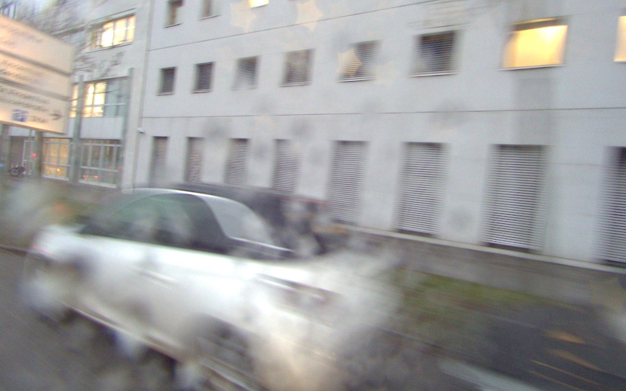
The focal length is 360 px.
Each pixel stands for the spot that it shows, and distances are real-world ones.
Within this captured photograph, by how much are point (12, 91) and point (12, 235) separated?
13.3 feet

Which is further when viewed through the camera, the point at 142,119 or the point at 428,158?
the point at 142,119

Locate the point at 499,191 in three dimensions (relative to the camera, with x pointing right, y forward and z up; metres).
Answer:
(5.55, 10.70, 0.11)

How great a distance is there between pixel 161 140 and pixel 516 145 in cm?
1629

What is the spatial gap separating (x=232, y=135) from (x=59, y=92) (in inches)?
276

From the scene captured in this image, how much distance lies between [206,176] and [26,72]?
819 cm

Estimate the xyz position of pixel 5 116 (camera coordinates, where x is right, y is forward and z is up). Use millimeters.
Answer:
(-7720, 8817, 1911)

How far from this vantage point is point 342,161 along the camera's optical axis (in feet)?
43.8

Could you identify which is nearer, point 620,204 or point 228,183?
point 620,204

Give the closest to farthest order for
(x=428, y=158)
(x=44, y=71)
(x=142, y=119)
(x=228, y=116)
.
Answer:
(x=44, y=71)
(x=428, y=158)
(x=228, y=116)
(x=142, y=119)

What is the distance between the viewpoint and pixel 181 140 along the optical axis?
695 inches

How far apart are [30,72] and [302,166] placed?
866 cm

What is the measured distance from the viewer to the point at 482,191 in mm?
10731

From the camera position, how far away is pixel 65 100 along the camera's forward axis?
9.93 metres

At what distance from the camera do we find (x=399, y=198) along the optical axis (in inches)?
474

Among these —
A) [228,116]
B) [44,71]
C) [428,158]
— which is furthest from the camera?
[228,116]

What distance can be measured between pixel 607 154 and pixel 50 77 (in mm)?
14872

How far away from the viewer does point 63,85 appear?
9.86 metres

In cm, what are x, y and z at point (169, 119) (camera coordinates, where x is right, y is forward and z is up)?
(-740, 1819, 375)

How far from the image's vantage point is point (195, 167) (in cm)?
1718

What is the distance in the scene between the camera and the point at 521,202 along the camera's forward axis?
10388 mm

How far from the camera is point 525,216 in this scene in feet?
33.9

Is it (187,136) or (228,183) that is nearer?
(228,183)
